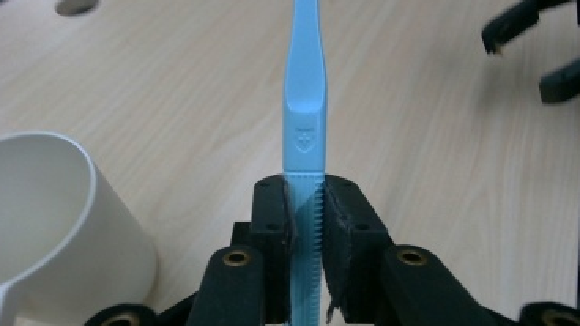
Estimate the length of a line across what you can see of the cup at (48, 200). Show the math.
Physical size ≈ 8.6 cm
Opposite edges: (48, 133), (48, 322)
Size in the image = 322 - 133 = 189 px
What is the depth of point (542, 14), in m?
0.356
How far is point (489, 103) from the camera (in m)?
0.291
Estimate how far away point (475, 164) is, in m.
0.258
